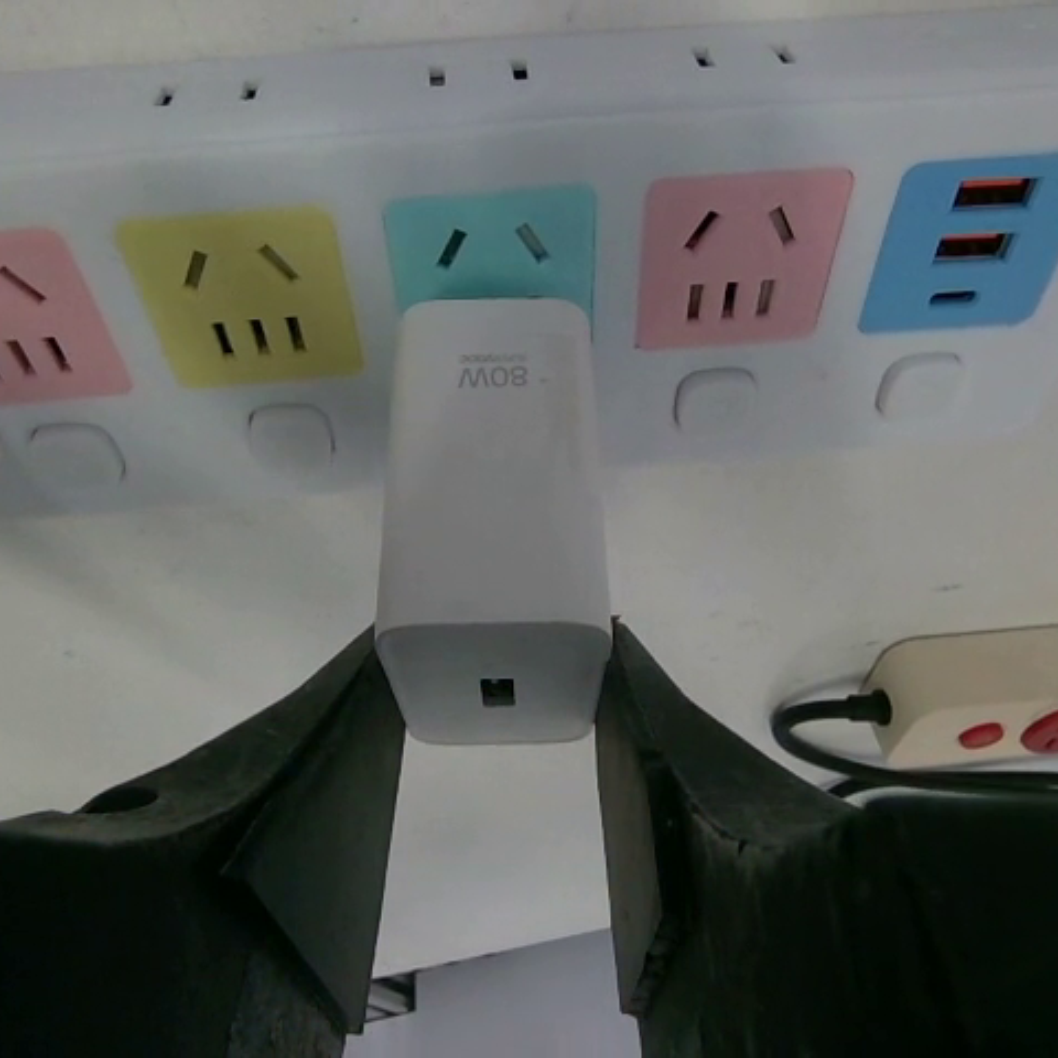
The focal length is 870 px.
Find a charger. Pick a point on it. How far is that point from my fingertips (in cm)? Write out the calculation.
Where the fingertips would meet: pixel (500, 632), depth ≈ 14.9 cm
Charger: pixel (492, 596), depth ≈ 11.9 cm
Ahead = object depth − fingertip depth = 11.9 − 14.9 = -3.0 cm
Right of the fingertips ≈ 0.0 cm
Down from the fingertips ≈ -0.9 cm
Distance = √(ahead² + right² + down²) = √((-3.0)² + 0.0² + (-0.9)²) = 3.1 cm
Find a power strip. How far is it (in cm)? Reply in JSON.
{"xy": [845, 230], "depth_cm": 14.3}
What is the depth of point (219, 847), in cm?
6.1
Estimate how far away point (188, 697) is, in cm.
29.4
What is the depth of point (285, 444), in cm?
17.3
